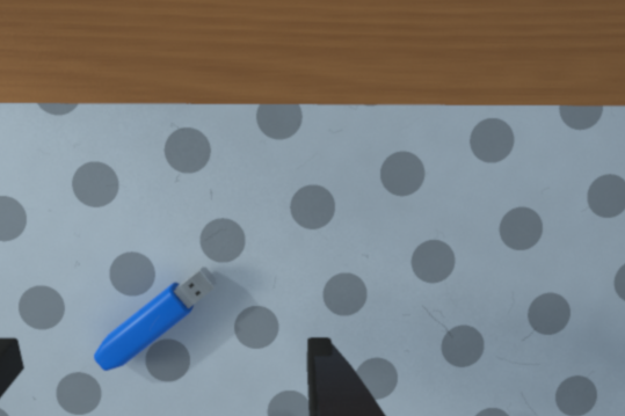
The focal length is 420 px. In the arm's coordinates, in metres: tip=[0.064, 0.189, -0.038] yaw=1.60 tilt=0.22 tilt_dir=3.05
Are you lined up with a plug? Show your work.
Plug: at (153, 320)
Going straight down, the gripper lands at: (191, 302)
Offset right in the image ~ -0.012 m
Offset up in the image ~ -0.005 m
Image right, in the arm's axes = (cos(yaw), sin(yaw)) = (cos(1.60), sin(1.60)) = (-0.029, 1.000)
Image up, in the arm's axes = (-sin(yaw), cos(yaw)) = (-1.000, -0.029)
Move = offset right * image right + offset up * image up = -0.012 * (-0.029, 1.000) + (-0.005) * (-1.000, -0.029) = (0.005, -0.012) m
Goal = tip + move = (0.064, 0.189) + (0.005, -0.012) = (0.069, 0.177) m
Distance to move = sqrt(0.005**2 + (-0.012)**2) = 0.013 m
Lined up (within 0.02 m)? 0.013 < 0.02, so yes
